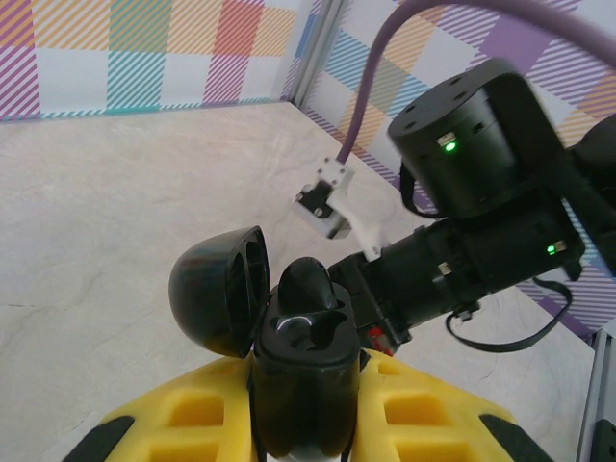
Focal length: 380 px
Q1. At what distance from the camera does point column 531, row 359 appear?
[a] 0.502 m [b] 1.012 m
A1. [a] 0.502 m

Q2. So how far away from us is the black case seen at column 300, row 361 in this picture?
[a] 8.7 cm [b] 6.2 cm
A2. [b] 6.2 cm

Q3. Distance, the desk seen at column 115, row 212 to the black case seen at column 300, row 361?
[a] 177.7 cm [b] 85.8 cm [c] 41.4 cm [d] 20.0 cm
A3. [c] 41.4 cm

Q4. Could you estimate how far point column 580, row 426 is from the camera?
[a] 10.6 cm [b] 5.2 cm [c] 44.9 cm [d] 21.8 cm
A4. [c] 44.9 cm

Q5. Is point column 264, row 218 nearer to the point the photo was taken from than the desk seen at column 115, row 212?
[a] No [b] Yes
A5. [a] No

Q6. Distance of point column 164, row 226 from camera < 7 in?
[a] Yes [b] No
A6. [b] No

